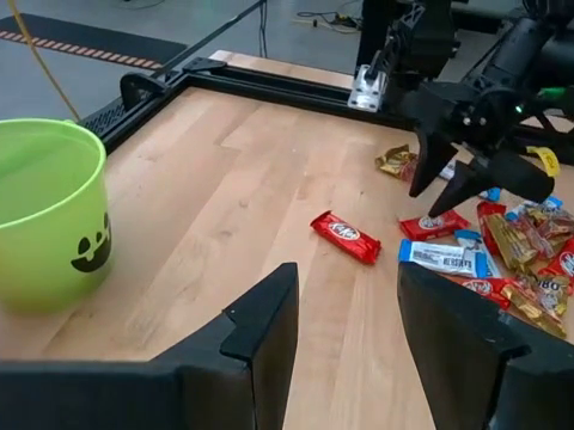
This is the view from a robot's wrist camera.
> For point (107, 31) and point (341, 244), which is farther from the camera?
point (107, 31)
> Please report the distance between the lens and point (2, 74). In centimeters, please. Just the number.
250.6
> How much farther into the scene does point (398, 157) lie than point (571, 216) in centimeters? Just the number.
9.4
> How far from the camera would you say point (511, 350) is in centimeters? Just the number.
5.8
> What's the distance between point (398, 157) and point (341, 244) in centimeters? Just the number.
20.5
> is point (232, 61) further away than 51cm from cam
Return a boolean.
True
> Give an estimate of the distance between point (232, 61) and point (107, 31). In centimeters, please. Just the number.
298.2
